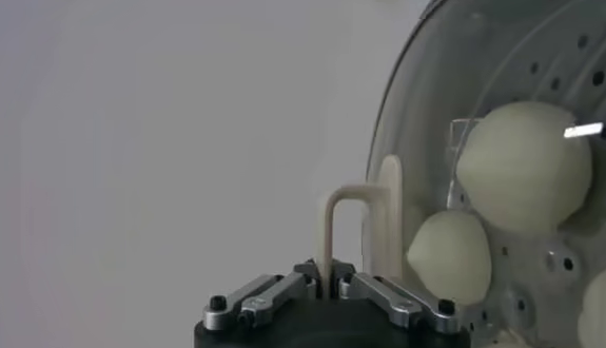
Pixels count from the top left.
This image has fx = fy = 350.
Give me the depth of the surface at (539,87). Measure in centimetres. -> 21.6
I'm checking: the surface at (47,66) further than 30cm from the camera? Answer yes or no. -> Yes
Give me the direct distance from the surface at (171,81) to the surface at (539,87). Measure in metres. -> 0.450
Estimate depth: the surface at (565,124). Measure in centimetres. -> 18.6
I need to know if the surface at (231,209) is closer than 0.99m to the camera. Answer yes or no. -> Yes
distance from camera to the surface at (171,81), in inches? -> 19.8
